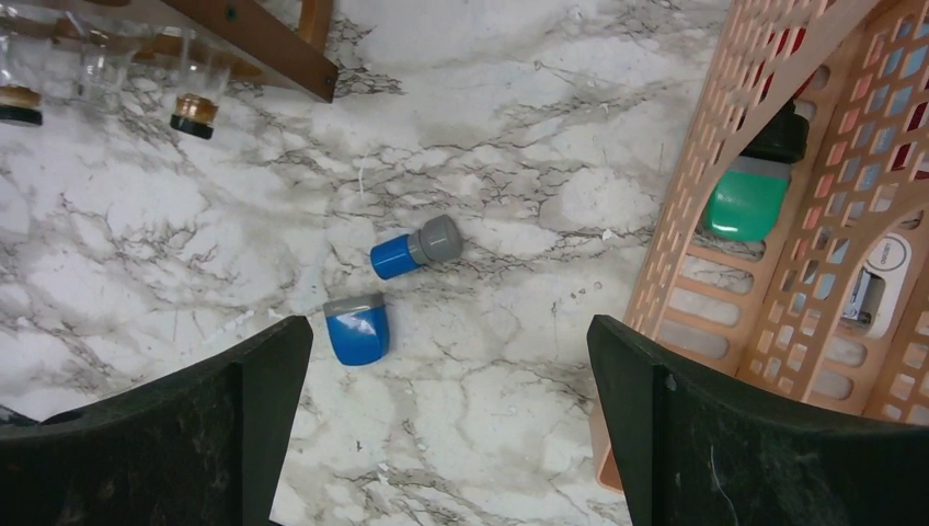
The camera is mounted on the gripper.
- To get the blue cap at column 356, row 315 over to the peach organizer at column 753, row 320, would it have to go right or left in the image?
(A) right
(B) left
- A
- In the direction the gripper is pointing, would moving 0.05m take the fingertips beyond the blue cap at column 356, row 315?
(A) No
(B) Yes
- A
